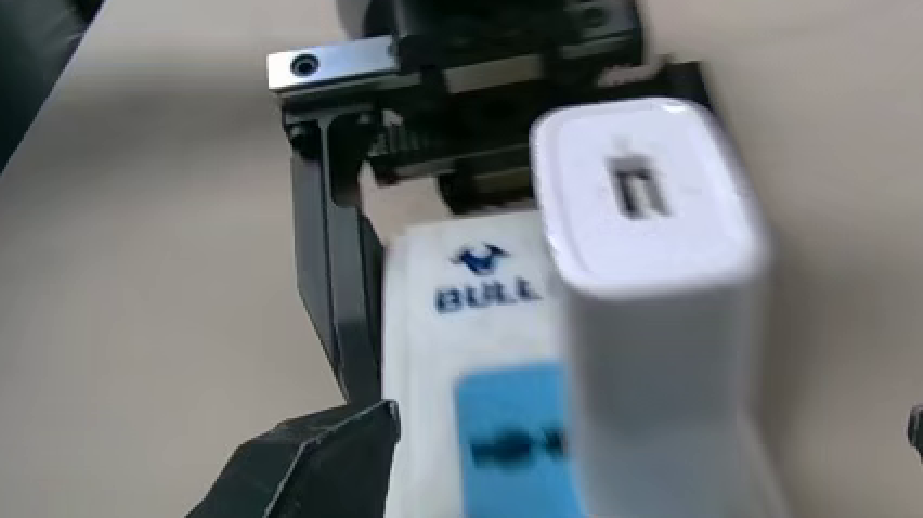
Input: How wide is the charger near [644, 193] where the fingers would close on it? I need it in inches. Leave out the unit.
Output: 0.9
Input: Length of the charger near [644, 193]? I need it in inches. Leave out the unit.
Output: 2.3
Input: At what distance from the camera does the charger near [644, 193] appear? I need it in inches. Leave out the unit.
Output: 4.1
